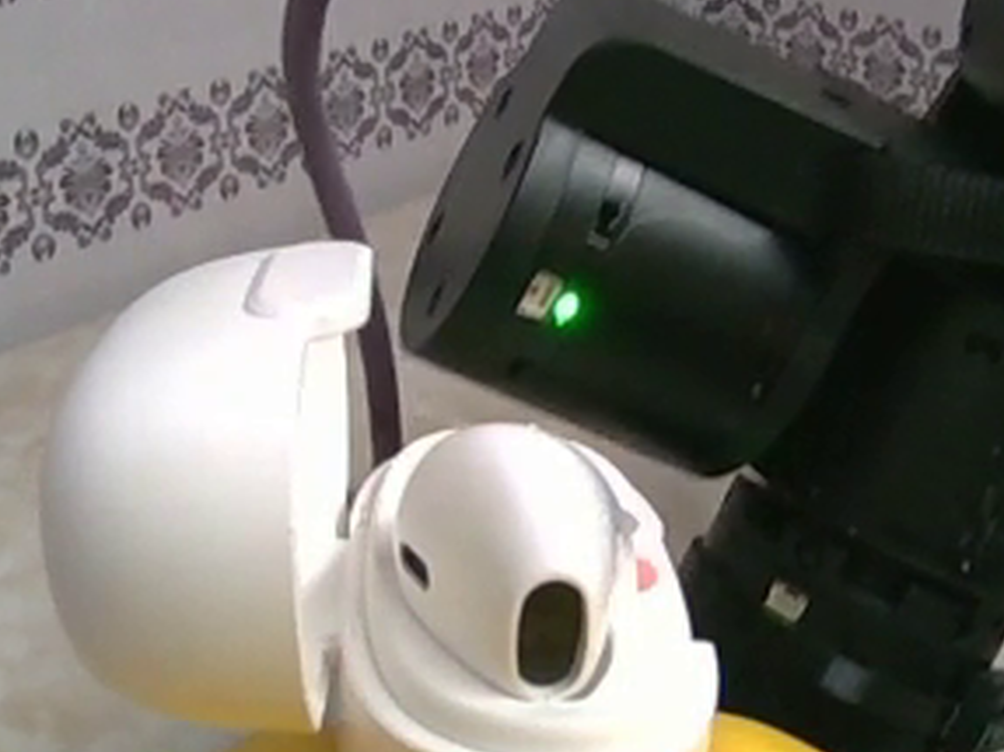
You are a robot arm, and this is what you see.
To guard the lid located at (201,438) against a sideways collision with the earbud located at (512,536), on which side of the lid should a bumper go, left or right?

right

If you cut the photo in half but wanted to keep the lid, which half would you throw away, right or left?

right

